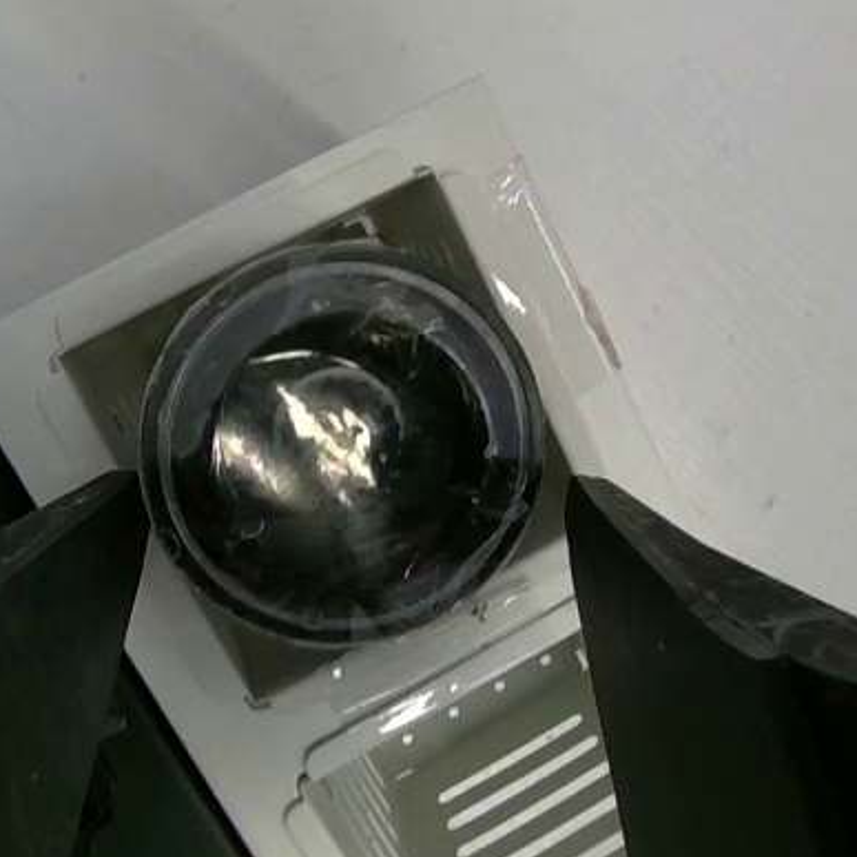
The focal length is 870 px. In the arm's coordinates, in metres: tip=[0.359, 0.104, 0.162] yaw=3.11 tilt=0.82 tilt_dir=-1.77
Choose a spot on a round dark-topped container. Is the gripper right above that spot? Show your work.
Round dark-topped container: at (339, 437)
Going straight down, the gripper lands at: (353, 493)
Gap right in the picture ≈ -0.004 m
Gap up in the picture ≈ 0.012 m
Picture right, in the arm's axes = (cos(yaw), sin(yaw)) = (cos(3.11), sin(3.11)) = (-1.000, 0.032)
Picture up, in the arm's axes = (-sin(yaw), cos(yaw)) = (-0.032, -1.000)
Move = gap right × picture right + gap up × picture up = -0.004 × (-1.000, 0.032) + 0.012 × (-0.032, -1.000) = (0.004, -0.012) m
Target = tip + move = (0.359, 0.104) + (0.004, -0.012) = (0.363, 0.092) m
Distance to move = √(0.004² + (-0.012)²) = 0.013 m
Lined up (within 0.02 m)? 0.013 < 0.02, so yes
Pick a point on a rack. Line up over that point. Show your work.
Rack: at (424, 800)
Going straight down, the gripper lands at: (353, 493)
Gap right in the picture ≈ 0.019 m
Gap up in the picture ≈ -0.076 m
Picture right, in the arm's axes = (cos(yaw), sin(yaw)) = (cos(3.11), sin(3.11)) = (-1.000, 0.032)
Picture up, in the arm's axes = (-sin(yaw), cos(yaw)) = (-0.032, -1.000)
Move = gap right × picture right + gap up × picture up = 0.019 × (-1.000, 0.032) + (-0.076) × (-0.032, -1.000) = (-0.017, 0.077) m
Target = tip + move = (0.359, 0.104) + (-0.017, 0.077) = (0.342, 0.181) m
Distance to move = √((-0.017)² + 0.077²) = 0.079 m
Lined up to begin with (within 0.02 m)? 0.079 ≥ 0.02, so no
